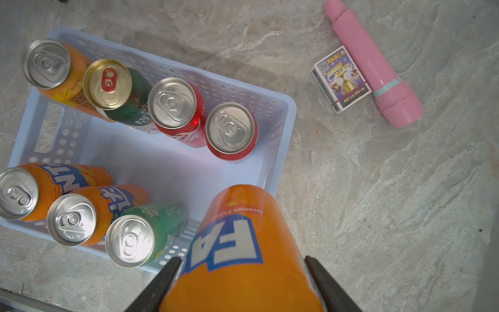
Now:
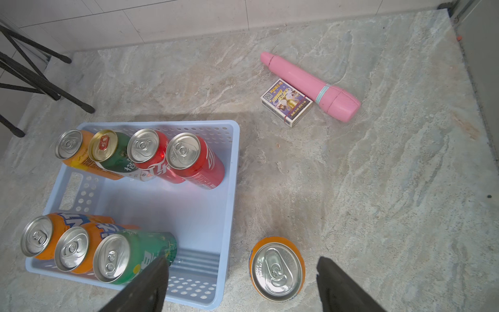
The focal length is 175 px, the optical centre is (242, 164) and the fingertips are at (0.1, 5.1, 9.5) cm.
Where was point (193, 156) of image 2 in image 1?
[241, 139]
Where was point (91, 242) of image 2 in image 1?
[99, 217]
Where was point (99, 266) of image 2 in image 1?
[114, 248]
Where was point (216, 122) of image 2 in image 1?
[267, 93]
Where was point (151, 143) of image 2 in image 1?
[185, 104]
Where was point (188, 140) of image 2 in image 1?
[237, 114]
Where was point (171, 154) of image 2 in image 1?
[212, 128]
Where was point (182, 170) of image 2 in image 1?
[224, 154]
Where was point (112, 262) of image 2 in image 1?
[130, 247]
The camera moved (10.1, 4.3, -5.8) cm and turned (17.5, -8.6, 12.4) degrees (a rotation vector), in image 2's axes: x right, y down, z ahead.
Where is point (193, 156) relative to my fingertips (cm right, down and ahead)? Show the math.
Same point in image 1: (241, 139)
Lens distortion: small
Without the rotation = (241, 139) rotated by (-17.5, 8.6, -12.4) degrees = (268, 190)
Shift in x = 268 − 193 = 75 px
Pixels from centre = 268 − 242 = 26 px
Depth = (focal length × move right − pixels from centre × move ahead) / shift = (175 × 10.1 − 26 × (-5.8)) / 75 = (1767.5 − (-150.8)) / 75 = 1918.3 / 75 = 25.6 cm
Right of the camera = (x − centre x) × depth / focal length = (193 − 242) × 25.6 / 175 = -7.2 cm
Down from the camera = (y − centre y) × depth / focal length = (156 − 164) × 25.6 / 175 = -1.2 cm
From the fingertips = (right, down, depth) − fingertips = (-7.2, -1.2, 25.6) − (0.1, 5.1, 9.5) = (-7.3, -6.3, 16.1) cm
Between the fingers? no
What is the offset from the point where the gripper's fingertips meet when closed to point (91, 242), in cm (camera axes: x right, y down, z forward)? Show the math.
Same point in image 1: (99, 217)
Lens distortion: small
Without the rotation = (99, 217) rotated by (-17.5, 8.6, -12.4) degrees = (139, 304)
Shift in y = 304 − 242 = 62 px
Pixels from centre = 304 − 164 = 140 px
Depth = (focal length × move down − pixels from centre × move ahead) / shift = (175 × 4.3 − 140 × (-5.8)) / 62 = (752.5 − (-812)) / 62 = 1564.5 / 62 = 25.2 cm
Right of the camera ≈ -21.7 cm
Down from the camera ≈ 10.4 cm
From the fingertips = (right, down, depth) − fingertips = (-21.7, 10.4, 25.2) − (0.1, 5.1, 9.5) = (-21.8, 5.3, 15.7) cm
Between the fingers? no
